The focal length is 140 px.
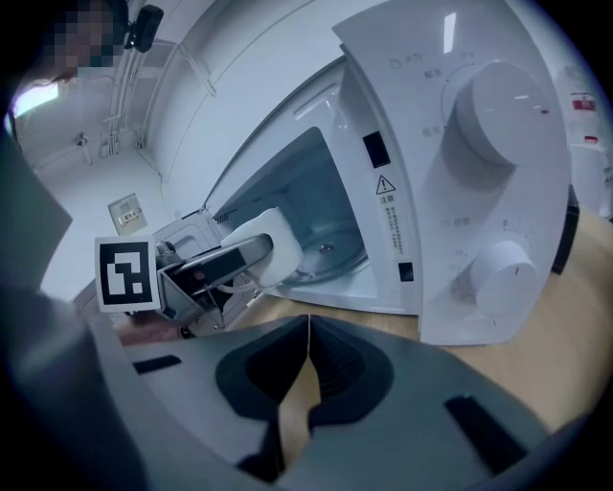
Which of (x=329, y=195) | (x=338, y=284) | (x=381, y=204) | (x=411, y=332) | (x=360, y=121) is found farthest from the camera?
(x=329, y=195)

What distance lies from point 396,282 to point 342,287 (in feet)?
0.302

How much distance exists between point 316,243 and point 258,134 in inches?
12.32

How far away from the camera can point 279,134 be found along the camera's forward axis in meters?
0.107

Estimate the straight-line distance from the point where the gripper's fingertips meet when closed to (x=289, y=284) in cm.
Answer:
16.6

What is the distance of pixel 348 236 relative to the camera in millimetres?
351

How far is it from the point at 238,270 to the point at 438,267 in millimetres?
165

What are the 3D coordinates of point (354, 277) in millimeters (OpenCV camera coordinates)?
(70, 50, 213)

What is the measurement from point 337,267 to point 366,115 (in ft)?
0.727

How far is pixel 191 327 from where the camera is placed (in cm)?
11.8

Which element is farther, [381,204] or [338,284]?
[338,284]

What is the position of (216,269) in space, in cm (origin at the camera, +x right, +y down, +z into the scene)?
(-8.9, 2.4, 12.5)

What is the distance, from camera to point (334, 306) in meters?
0.212

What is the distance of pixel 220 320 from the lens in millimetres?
145

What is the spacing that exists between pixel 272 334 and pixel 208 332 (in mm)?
121

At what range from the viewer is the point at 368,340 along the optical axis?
64 millimetres

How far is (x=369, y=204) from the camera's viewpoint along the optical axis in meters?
0.103

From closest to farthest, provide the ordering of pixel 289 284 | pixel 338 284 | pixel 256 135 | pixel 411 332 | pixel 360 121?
pixel 360 121 < pixel 256 135 < pixel 411 332 < pixel 338 284 < pixel 289 284

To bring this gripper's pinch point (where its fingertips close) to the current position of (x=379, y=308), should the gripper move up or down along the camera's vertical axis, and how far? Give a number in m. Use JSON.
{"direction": "down", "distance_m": 0.026}

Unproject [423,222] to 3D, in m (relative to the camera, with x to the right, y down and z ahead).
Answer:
(0.060, -0.012, 0.064)

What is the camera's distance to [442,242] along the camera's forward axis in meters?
0.061

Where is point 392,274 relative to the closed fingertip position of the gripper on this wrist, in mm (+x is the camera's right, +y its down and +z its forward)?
(86, -25, 19)

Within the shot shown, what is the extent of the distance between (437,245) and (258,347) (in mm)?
107

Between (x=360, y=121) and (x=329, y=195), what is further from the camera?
(x=329, y=195)

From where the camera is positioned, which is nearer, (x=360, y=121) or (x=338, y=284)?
(x=360, y=121)

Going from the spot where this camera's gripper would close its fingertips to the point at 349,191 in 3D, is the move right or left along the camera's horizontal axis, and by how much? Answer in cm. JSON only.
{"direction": "right", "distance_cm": 3.8}

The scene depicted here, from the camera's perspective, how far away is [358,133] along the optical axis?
3.12 inches
